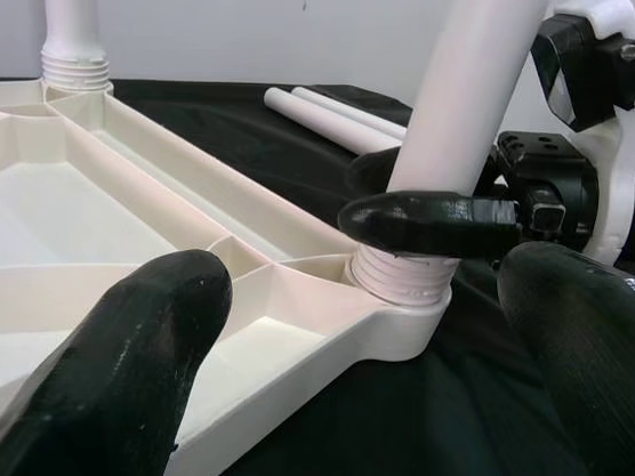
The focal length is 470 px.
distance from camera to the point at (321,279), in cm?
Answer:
Approx. 20.9 cm
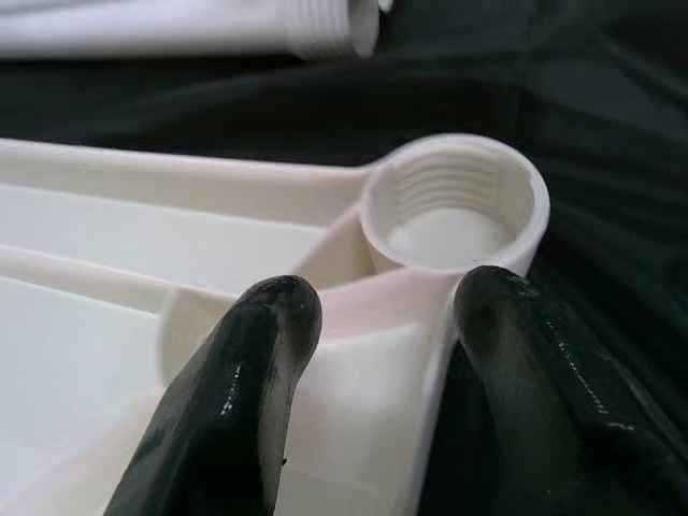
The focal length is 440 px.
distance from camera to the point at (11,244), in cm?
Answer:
Approx. 20.4 cm
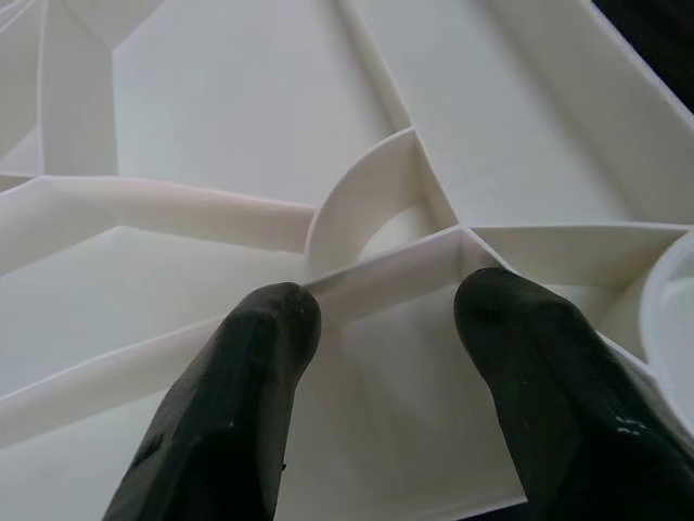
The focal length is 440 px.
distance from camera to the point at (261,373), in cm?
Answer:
Approx. 6.5 cm
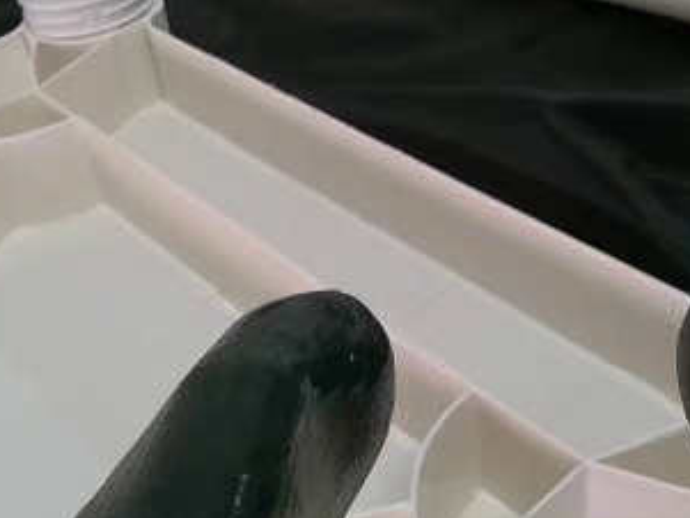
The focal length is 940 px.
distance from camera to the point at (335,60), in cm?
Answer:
Approx. 40.2 cm
